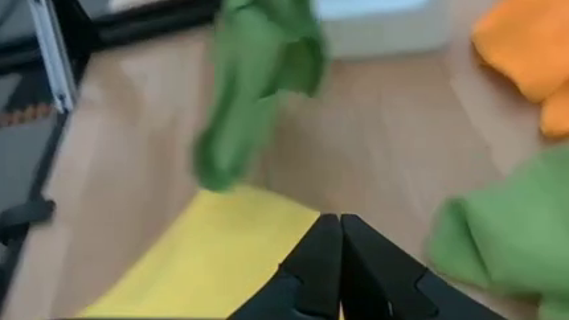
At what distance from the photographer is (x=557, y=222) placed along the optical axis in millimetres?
256

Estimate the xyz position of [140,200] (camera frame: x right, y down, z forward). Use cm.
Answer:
(-13.1, 3.7, 40.0)

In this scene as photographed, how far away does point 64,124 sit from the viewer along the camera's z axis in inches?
19.80

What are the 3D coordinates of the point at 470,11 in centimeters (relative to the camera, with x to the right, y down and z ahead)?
(20.7, -16.6, 46.8)

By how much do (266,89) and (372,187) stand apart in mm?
134

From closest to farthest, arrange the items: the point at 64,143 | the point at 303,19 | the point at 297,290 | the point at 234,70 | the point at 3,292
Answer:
the point at 297,290 → the point at 234,70 → the point at 303,19 → the point at 3,292 → the point at 64,143

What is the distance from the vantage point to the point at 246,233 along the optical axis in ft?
1.061

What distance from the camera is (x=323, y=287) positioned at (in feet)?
0.221

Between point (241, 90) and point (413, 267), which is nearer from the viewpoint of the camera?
point (413, 267)

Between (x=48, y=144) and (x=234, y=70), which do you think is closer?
(x=234, y=70)

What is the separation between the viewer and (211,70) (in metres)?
0.506

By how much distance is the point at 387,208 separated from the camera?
0.335m

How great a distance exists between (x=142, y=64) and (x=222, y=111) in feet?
1.076

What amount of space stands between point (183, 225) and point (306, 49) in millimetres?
174

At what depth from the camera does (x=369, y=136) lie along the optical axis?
0.385 m

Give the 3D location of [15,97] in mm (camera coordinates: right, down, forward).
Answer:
(-1295, -303, 2105)

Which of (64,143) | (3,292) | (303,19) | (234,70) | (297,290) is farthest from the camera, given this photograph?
(64,143)

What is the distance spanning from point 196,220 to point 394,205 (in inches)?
6.24

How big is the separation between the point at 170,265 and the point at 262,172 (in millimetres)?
113

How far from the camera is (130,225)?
38.4 cm

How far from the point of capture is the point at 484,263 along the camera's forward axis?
0.266 m

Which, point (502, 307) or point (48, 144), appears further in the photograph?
point (48, 144)

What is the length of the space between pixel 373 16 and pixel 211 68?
0.201 m
